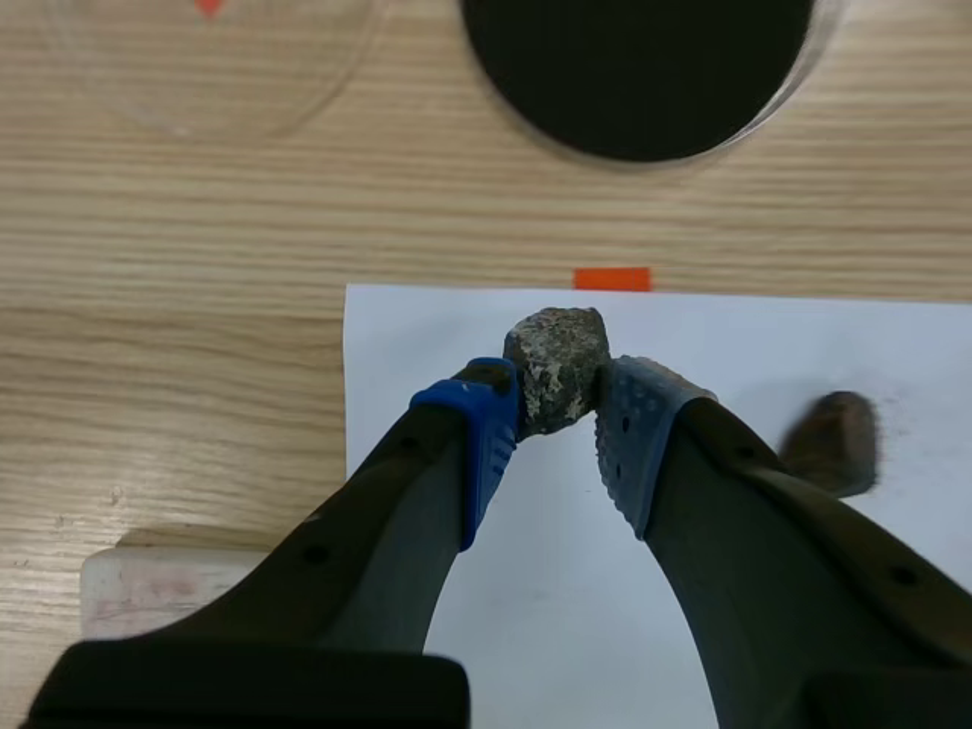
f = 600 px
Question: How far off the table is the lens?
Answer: It's 15.9 centimeters up.

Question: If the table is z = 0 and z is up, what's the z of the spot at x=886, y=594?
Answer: Its height is 9.5 centimeters.

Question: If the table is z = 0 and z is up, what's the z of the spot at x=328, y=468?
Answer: Its height is 0.0 centimeters.

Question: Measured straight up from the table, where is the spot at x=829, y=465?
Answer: It's 1.7 centimeters up.

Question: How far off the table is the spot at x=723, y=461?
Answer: It's 6.4 centimeters up.

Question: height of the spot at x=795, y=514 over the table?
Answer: Its height is 8.1 centimeters.

